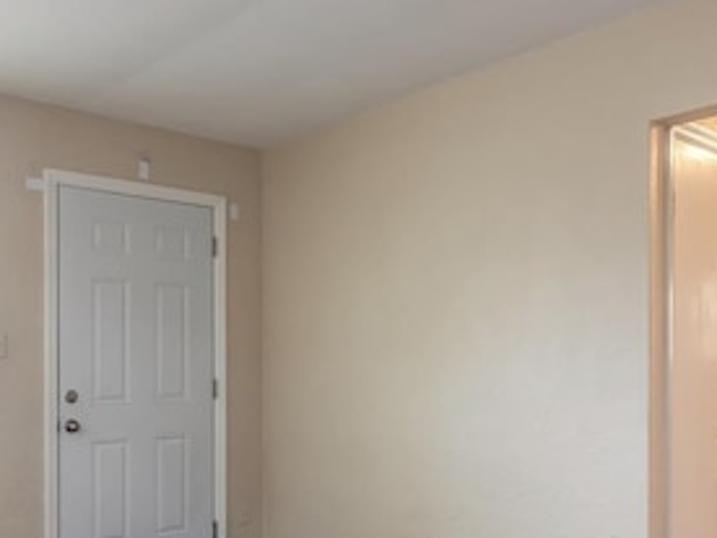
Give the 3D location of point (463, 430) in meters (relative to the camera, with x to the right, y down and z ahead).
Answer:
(0.48, 0.78, 3.59)

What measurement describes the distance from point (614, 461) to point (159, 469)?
7.79 feet

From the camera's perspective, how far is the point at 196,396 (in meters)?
4.29

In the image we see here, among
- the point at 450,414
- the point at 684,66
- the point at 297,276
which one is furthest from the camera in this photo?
the point at 297,276

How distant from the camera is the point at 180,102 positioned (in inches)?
153

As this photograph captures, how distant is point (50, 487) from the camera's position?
3.56m

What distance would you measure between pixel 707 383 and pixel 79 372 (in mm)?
2954

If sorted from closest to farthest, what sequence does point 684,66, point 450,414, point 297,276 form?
point 684,66, point 450,414, point 297,276

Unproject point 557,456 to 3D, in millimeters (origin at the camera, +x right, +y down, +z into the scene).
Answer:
(814, 802, 3241)

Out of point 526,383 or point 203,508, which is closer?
point 526,383

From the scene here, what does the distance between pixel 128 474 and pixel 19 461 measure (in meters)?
0.64

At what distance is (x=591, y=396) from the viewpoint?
10.4 feet

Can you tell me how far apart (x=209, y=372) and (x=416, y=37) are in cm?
221

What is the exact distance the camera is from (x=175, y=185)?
4.31 m

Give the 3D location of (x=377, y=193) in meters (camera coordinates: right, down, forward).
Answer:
(0.07, -0.38, 4.11)

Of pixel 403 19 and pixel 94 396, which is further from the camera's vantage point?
pixel 94 396

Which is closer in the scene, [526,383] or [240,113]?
[526,383]

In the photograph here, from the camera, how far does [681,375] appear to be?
3.20 meters

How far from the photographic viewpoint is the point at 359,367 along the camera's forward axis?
13.5ft

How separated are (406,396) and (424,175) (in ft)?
3.64

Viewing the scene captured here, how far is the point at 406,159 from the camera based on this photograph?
3.98 m

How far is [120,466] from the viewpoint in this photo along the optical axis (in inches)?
153

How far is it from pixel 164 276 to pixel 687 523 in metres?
2.83
